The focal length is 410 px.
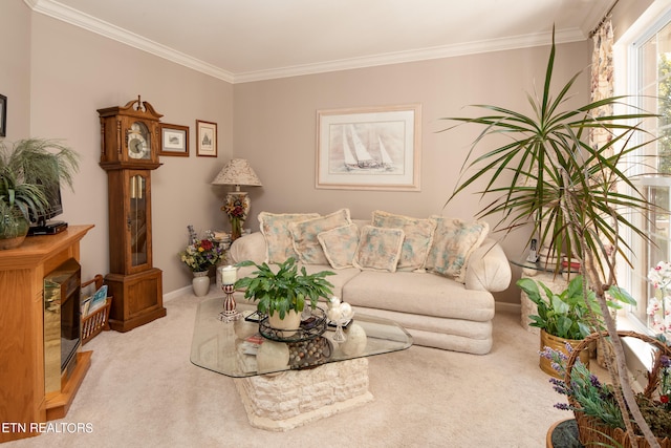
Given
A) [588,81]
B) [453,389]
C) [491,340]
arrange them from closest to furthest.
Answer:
[453,389] → [491,340] → [588,81]

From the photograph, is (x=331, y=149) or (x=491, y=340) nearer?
(x=491, y=340)

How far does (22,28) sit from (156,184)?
162 centimetres

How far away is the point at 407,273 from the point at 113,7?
125 inches

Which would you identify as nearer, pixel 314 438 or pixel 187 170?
pixel 314 438

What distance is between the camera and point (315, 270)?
3.72m

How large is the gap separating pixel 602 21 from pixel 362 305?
285 cm

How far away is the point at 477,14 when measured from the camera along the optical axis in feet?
10.6

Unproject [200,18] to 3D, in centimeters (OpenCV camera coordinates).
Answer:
(-110, -168, 331)

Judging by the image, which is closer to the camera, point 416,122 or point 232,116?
point 416,122

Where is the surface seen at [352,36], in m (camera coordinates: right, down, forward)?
(0.16, -1.72, 3.72)

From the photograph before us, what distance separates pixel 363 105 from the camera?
442 cm

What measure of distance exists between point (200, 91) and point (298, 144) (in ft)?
4.04

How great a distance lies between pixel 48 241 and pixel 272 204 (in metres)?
2.91

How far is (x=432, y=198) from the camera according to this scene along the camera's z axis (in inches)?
164

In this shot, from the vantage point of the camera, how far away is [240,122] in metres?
5.07

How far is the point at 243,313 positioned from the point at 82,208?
1834 mm

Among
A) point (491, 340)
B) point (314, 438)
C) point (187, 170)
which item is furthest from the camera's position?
point (187, 170)

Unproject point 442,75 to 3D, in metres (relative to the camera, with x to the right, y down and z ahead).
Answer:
(1.08, -1.50, 4.07)

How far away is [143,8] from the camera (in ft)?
10.3

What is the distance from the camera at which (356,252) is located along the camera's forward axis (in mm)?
3838

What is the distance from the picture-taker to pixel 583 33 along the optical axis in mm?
3525

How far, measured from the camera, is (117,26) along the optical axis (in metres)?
3.50
